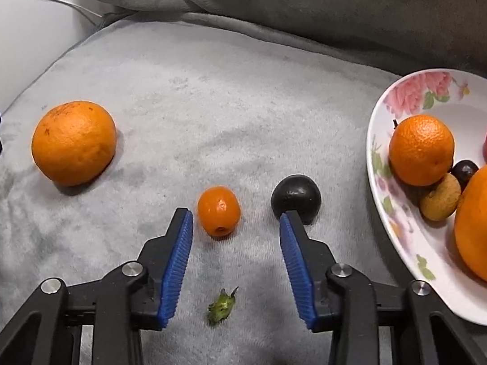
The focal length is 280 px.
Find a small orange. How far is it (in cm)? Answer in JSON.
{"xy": [217, 207], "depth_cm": 14.2}
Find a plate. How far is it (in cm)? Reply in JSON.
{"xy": [467, 102], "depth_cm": 15.1}
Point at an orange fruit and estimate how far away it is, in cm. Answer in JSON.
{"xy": [75, 138], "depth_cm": 16.6}
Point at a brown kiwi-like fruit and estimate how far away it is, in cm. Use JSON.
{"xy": [439, 203], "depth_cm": 11.3}
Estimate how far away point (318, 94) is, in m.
0.206
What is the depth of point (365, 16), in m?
0.189
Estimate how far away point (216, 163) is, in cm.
18.3
